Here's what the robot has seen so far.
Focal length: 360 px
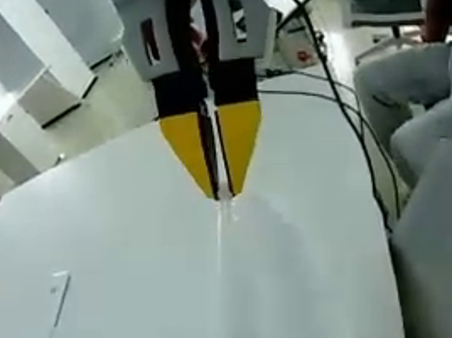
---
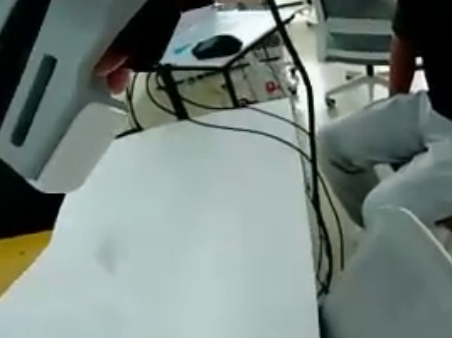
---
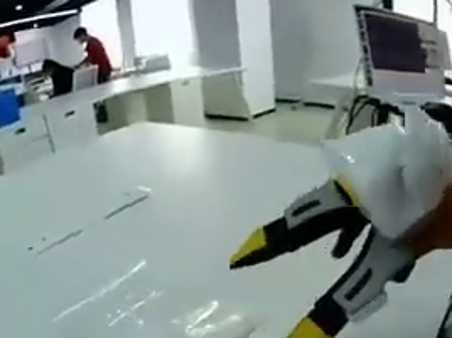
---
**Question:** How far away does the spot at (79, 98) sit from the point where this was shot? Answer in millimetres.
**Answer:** 2869

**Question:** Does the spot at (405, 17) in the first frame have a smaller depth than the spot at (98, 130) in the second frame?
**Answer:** No

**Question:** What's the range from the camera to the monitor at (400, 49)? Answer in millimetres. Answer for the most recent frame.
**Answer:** 870

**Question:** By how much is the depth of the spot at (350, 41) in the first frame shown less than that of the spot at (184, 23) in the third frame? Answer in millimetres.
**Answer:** 2817

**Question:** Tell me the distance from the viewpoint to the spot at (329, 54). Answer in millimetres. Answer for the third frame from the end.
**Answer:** 2336

